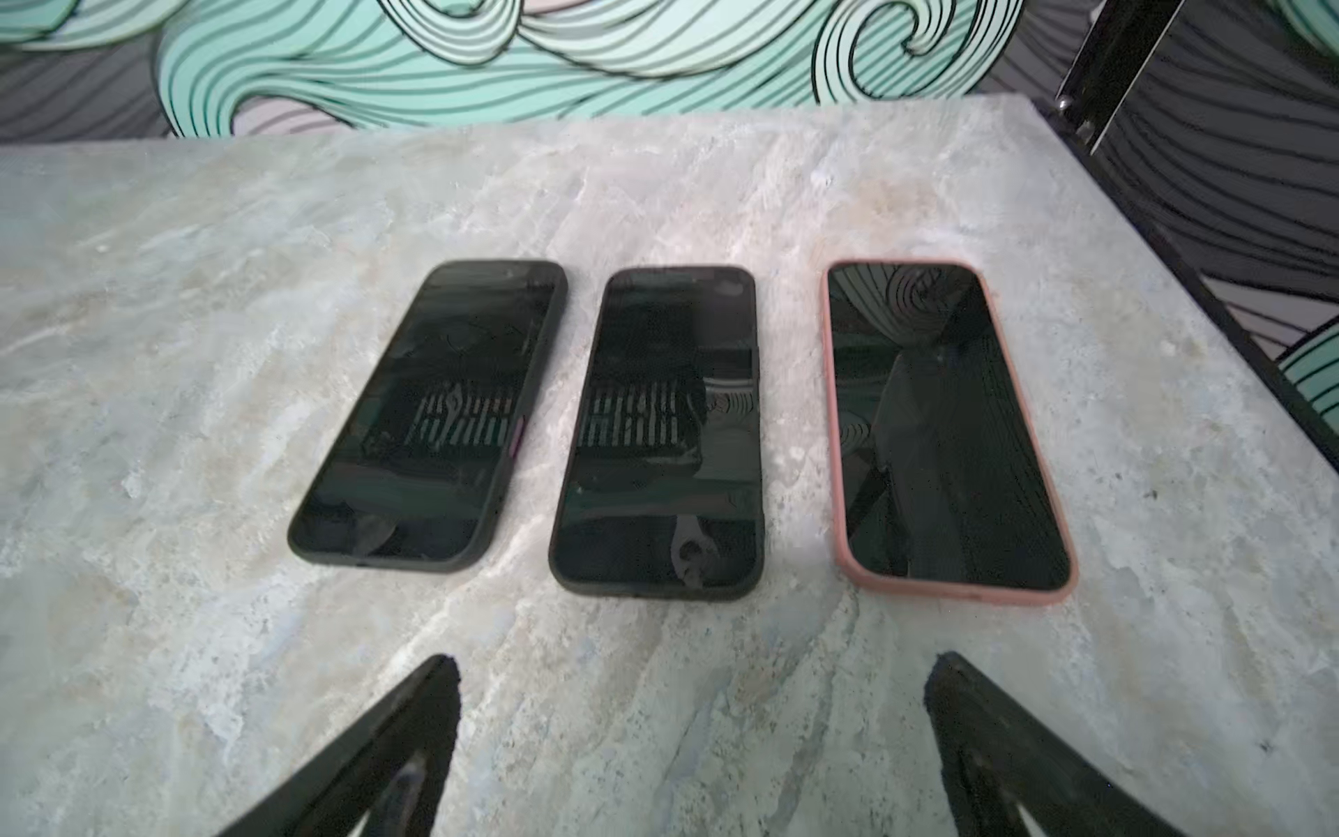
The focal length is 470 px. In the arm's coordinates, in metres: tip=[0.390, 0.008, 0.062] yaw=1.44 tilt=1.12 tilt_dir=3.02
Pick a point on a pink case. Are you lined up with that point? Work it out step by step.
Pink case: pixel (881, 582)
Where the gripper would land if lowered straight down: (688, 718)
Error right in the picture ≈ 0.063 m
Error up in the picture ≈ 0.034 m
Picture right, in the arm's axes = (cos(yaw), sin(yaw)) = (cos(1.44), sin(1.44)) = (0.130, 0.991)
Picture up, in the arm's axes = (-sin(yaw), cos(yaw)) = (-0.991, 0.130)
Move = error right × picture right + error up × picture up = 0.063 × (0.130, 0.991) + 0.034 × (-0.991, 0.130) = (-0.026, 0.067) m
Target = tip + move = (0.390, 0.008) + (-0.026, 0.067) = (0.364, 0.075) m
Length of the move = √((-0.026)² + 0.067²) = 0.072 m
Lined up (within 0.02 m)? 0.072 ≥ 0.02, so no
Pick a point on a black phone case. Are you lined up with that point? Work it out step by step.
Black phone case: pixel (481, 538)
Where the gripper would land if lowered straight down: (688, 718)
Error right in the picture ≈ -0.073 m
Error up in the picture ≈ 0.051 m
Picture right, in the arm's axes = (cos(yaw), sin(yaw)) = (cos(1.44), sin(1.44)) = (0.130, 0.991)
Picture up, in the arm's axes = (-sin(yaw), cos(yaw)) = (-0.991, 0.130)
Move = error right × picture right + error up × picture up = -0.073 × (0.130, 0.991) + 0.051 × (-0.991, 0.130) = (-0.060, -0.066) m
Target = tip + move = (0.390, 0.008) + (-0.060, -0.066) = (0.330, -0.058) m
Length of the move = √((-0.060)² + (-0.066)²) = 0.089 m
Lined up (within 0.02 m)? 0.089 ≥ 0.02, so no
